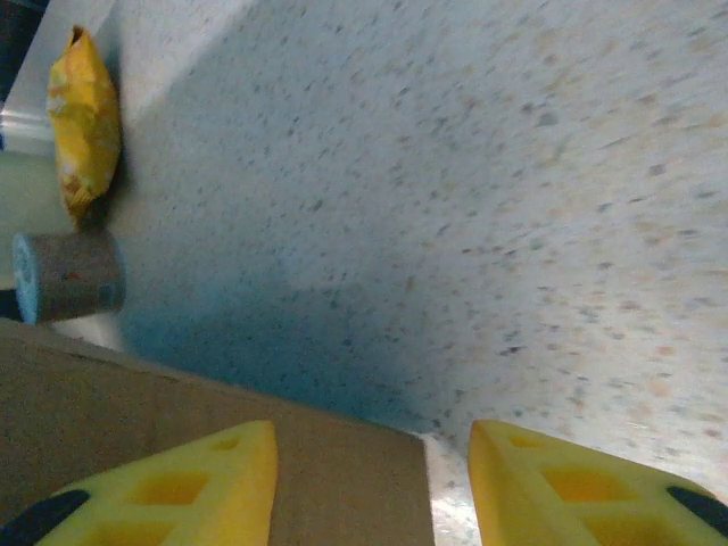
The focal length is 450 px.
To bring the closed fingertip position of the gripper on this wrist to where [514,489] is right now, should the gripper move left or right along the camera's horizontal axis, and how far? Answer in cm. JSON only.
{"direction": "right", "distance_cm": 2.1}

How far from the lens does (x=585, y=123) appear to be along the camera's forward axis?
0.391 ft

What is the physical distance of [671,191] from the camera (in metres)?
0.11

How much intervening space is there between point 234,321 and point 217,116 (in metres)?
0.12

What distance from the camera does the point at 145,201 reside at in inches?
12.89

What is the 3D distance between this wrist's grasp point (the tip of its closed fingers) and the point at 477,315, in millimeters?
68

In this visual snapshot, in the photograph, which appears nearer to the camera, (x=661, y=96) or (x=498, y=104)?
(x=661, y=96)

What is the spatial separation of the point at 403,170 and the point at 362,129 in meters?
0.03

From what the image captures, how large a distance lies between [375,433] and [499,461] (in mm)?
77

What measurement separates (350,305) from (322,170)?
0.06 m

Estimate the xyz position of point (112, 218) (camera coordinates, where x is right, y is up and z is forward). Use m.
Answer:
(-0.217, 0.050, 0.379)

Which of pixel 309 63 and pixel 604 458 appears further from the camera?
pixel 309 63

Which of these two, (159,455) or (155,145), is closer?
(159,455)

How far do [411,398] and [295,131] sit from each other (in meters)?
0.13

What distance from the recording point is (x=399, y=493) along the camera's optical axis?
0.14m

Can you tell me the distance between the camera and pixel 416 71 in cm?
15.4

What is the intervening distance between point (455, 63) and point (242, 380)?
19.6 centimetres

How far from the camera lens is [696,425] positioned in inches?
4.25

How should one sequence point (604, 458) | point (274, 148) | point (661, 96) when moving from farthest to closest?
point (274, 148), point (661, 96), point (604, 458)

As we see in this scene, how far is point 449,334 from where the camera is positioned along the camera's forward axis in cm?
15.5

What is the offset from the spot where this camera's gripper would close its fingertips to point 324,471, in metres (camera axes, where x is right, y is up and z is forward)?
(-0.013, -0.018, 0.028)

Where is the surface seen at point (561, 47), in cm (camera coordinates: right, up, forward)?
(5.4, 6.3, 12.1)

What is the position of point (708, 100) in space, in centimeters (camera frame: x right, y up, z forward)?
(7.8, 4.0, 10.1)

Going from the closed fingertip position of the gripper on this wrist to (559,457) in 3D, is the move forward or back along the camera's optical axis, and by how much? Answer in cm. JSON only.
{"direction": "back", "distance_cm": 2.1}

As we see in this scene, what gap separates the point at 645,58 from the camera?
0.11m

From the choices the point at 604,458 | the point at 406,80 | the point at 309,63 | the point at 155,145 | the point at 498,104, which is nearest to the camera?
the point at 604,458

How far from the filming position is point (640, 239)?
11.3cm
